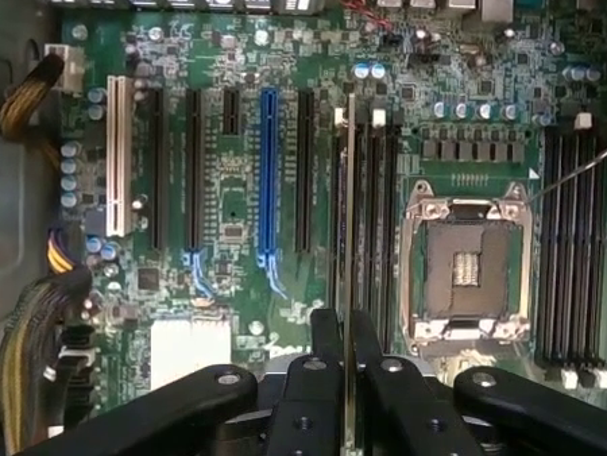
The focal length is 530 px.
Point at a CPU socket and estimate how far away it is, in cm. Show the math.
Position in the image: (463, 265)
Endpoints: (463, 340), (467, 197)
Apparent size = sqrt((467 - 463)^2 + (340 - 197)^2) = 143 px
Real size ≈ 8.3 cm
Depth = focal length * real size / apparent size = 530 * 8.3 / 143 = 30.8 cm
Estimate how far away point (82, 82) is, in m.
0.293
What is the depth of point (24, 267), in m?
0.271
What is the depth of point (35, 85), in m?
0.227
